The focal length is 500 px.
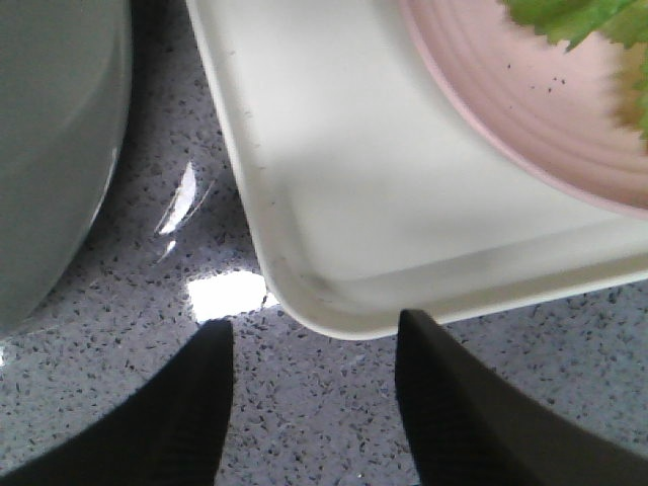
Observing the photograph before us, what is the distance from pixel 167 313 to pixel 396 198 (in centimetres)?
9.9

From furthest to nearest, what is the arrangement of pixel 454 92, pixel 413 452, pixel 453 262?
1. pixel 453 262
2. pixel 454 92
3. pixel 413 452

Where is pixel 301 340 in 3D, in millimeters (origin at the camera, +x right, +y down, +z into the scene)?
(-5, 46, 195)

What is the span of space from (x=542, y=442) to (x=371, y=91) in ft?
0.432

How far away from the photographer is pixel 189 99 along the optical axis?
18.4cm

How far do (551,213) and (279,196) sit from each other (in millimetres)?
96

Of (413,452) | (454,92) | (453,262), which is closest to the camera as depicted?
(413,452)

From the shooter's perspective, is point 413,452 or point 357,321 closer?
point 413,452

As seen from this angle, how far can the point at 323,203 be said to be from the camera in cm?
18.0

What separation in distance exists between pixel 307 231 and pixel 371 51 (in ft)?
0.219

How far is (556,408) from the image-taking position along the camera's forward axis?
7.57 inches

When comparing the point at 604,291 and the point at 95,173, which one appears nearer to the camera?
the point at 95,173

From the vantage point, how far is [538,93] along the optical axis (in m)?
0.172

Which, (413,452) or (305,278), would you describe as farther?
(305,278)

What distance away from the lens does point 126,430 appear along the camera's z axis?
72mm

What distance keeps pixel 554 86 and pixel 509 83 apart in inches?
0.59

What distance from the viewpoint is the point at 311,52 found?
17.4 centimetres

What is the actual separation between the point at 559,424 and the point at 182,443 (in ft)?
0.183

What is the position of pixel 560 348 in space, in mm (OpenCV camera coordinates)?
(92, 47, 189)

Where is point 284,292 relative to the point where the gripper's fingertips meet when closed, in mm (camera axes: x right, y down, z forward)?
(-11, -5, 58)

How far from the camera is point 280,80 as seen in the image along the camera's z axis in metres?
0.176

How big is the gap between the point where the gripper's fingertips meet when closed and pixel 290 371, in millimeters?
82

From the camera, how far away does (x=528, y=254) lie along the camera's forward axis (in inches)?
7.07

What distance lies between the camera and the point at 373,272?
183mm

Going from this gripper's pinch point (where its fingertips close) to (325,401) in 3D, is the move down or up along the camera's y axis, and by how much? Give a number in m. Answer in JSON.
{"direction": "down", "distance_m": 0.040}

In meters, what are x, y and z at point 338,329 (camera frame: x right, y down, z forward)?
(0.009, 0.038, 0.179)

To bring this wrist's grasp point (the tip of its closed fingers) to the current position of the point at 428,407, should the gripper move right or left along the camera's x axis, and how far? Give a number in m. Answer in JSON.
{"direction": "right", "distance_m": 0.022}
